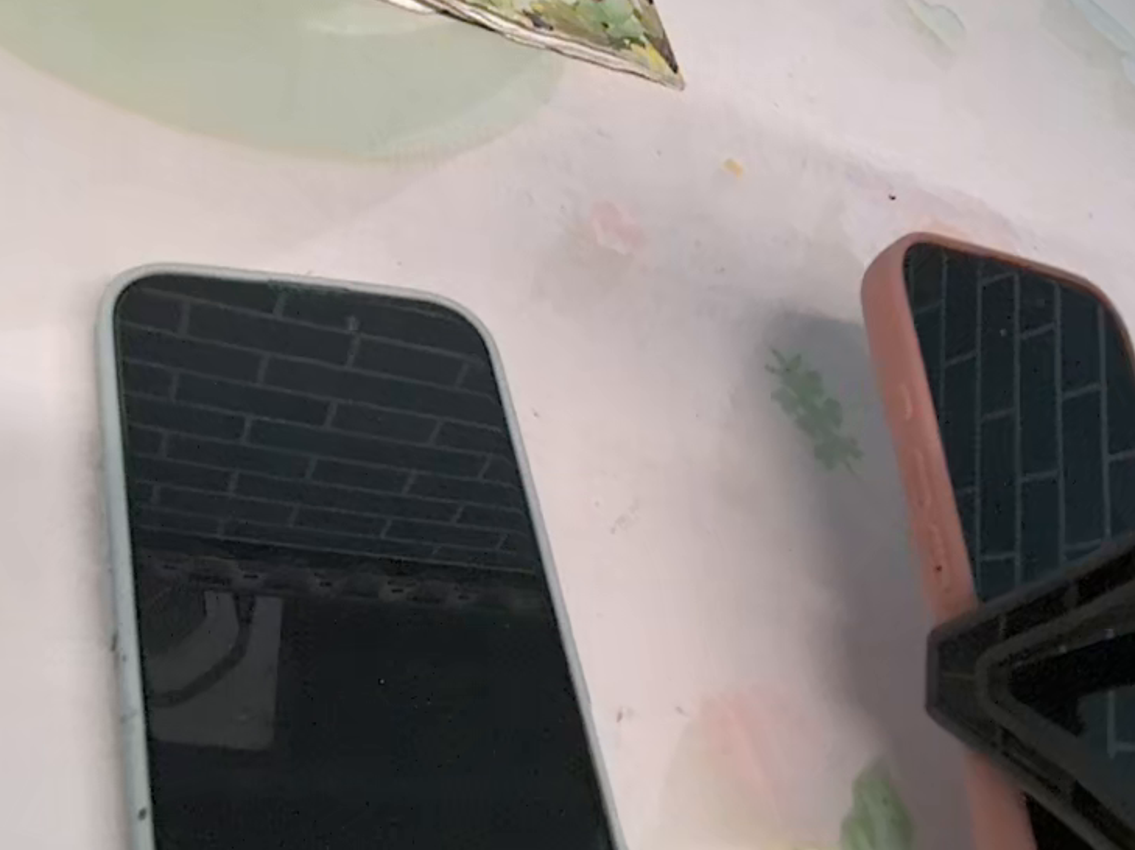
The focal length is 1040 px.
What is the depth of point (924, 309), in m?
0.204
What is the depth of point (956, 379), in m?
0.201
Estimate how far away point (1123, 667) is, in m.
0.174
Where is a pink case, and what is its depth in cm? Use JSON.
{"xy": [1031, 517], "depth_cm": 19.6}
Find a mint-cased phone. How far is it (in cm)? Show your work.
Location: (375, 763)
Edges: (126, 780), (595, 754)
Size in the image = sqrt((595 - 126)^2 + (780 - 754)^2) = 470 px
Physical size ≈ 7.3 cm
Distance = focal length * physical size / size in the image = 1040 * 7.3 / 470 = 16.2 cm
